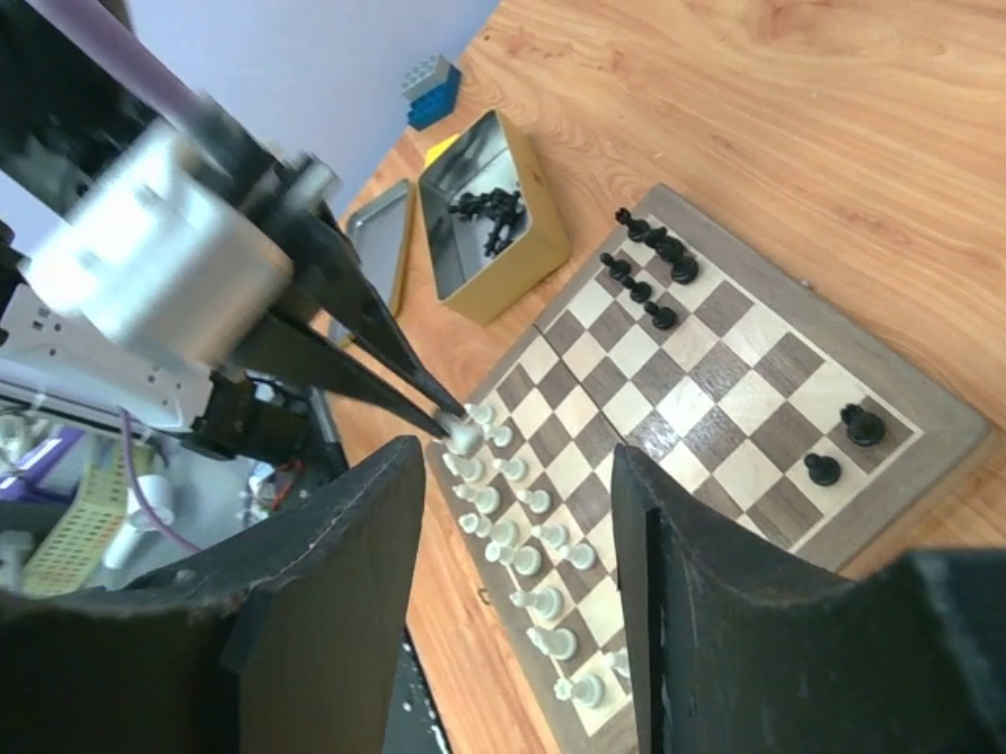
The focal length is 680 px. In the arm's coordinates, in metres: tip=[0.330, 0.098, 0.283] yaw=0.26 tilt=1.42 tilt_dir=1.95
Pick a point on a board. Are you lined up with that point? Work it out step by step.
Board: at (722, 391)
Going straight down, the gripper lands at: (848, 616)
Error right in the image ≈ -0.041 m
Error up in the image ≈ 0.129 m
Image right, in the arm's axes = (cos(yaw), sin(yaw)) = (cos(0.26), sin(0.26)) = (0.966, 0.257)
Image up, in the arm's axes = (-sin(yaw), cos(yaw)) = (-0.257, 0.966)
Move = error right * image right + error up * image up = -0.041 * (0.966, 0.257) + 0.129 * (-0.257, 0.966) = (-0.073, 0.114) m
New position = tip + move = (0.330, 0.098) + (-0.073, 0.114) = (0.257, 0.212) m
Distance to move = sqrt((-0.073)^2 + 0.114^2) = 0.135 m
Lined up (within 0.02 m)? 0.135 >= 0.02, so no
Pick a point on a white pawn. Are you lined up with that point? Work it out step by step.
White pawn: at (536, 498)
Going straight down, the gripper lands at: (848, 616)
Error right in the image ≈ -0.183 m
Error up in the image ≈ 0.091 m
Image right, in the arm's axes = (cos(yaw), sin(yaw)) = (cos(0.26), sin(0.26)) = (0.966, 0.257)
Image up, in the arm's axes = (-sin(yaw), cos(yaw)) = (-0.257, 0.966)
Move = error right * image right + error up * image up = -0.183 * (0.966, 0.257) + 0.091 * (-0.257, 0.966) = (-0.200, 0.041) m
New position = tip + move = (0.330, 0.098) + (-0.200, 0.041) = (0.130, 0.139) m
Distance to move = sqrt((-0.200)^2 + 0.041^2) = 0.204 m
Lined up (within 0.02 m)? 0.204 >= 0.02, so no
